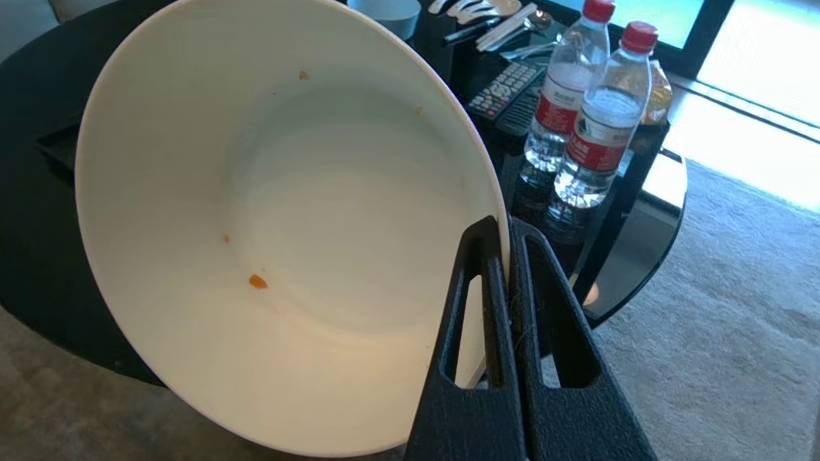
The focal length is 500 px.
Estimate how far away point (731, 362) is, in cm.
101.0
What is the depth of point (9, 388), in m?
0.810
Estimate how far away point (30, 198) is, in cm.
51.1
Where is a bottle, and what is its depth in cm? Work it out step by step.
Pixel: (617, 96)
Endpoints: (562, 222), (648, 24)
Size in the image = √((648 − 562)² + (222 − 24)²) = 216 px
Real size ≈ 22.8 cm
Distance = focal length × real size ÷ size in the image = 500 × 22.8 ÷ 216 = 52.8 cm
